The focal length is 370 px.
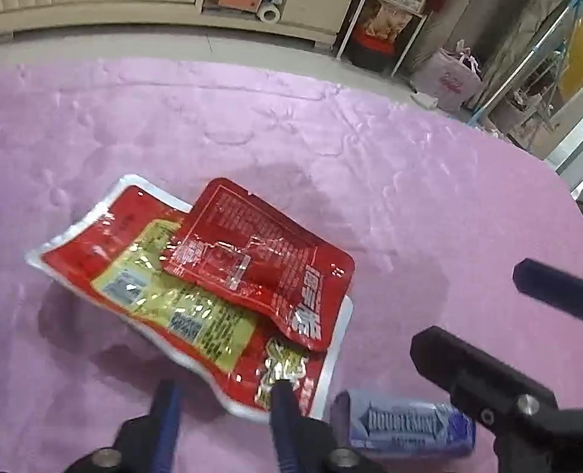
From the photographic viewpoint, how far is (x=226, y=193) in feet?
0.60

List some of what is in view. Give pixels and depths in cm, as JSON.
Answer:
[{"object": "red packets", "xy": [218, 286], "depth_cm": 15.5}]

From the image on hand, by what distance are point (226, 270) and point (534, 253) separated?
0.947ft

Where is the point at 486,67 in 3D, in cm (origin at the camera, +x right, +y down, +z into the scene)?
(96.7, -83.3, 146.2)

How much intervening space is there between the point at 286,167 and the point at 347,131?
80mm

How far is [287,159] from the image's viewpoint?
0.738ft

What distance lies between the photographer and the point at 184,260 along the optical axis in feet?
0.51

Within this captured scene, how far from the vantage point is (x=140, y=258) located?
149mm

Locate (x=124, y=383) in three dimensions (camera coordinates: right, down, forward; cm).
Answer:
(-6.1, 5.4, 11.7)

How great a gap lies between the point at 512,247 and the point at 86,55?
121.9cm

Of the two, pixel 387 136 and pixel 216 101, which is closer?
pixel 216 101

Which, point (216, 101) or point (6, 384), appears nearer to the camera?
point (6, 384)

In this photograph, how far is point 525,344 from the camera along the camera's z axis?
218 millimetres

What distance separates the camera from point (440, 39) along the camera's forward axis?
1.37 meters

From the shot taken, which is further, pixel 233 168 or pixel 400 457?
pixel 233 168

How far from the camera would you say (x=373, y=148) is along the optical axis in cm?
26.9

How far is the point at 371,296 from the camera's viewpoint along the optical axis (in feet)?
0.61

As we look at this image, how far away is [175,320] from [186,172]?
3.40 inches
